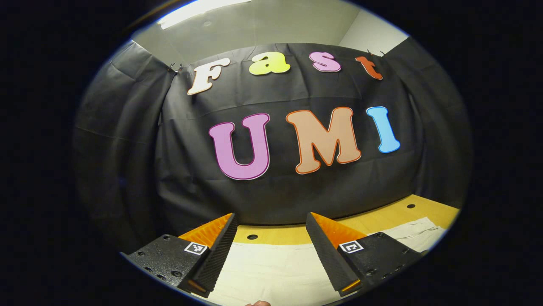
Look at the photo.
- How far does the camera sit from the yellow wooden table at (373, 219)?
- About 17.1 in from the camera.
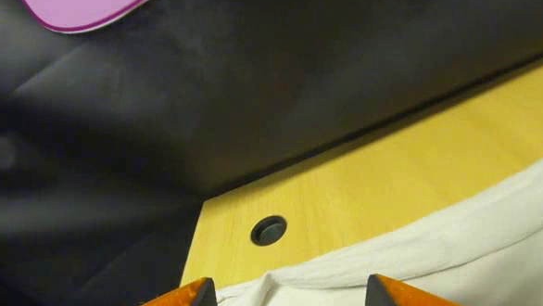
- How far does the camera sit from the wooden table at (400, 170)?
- About 13.3 in from the camera.
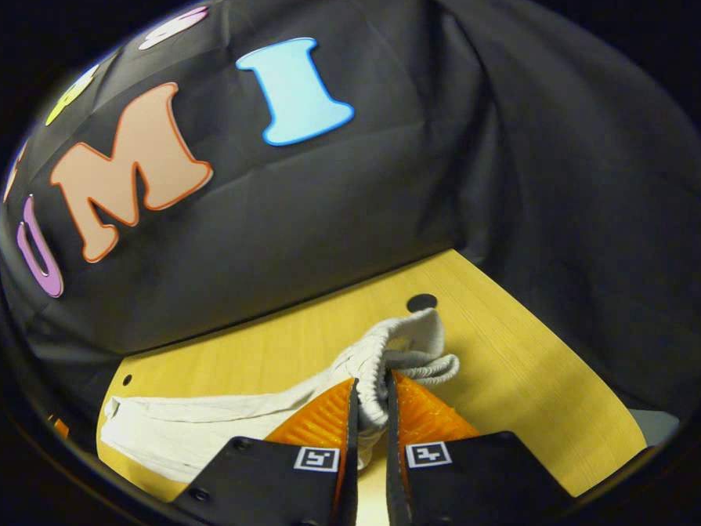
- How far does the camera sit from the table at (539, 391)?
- About 7.8 in from the camera.
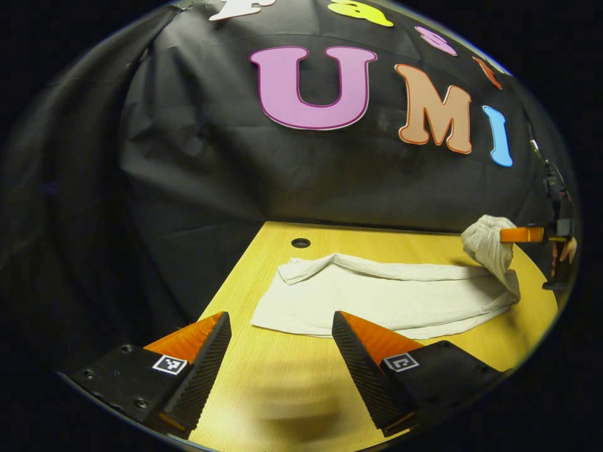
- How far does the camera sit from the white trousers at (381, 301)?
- About 13.4 in from the camera.
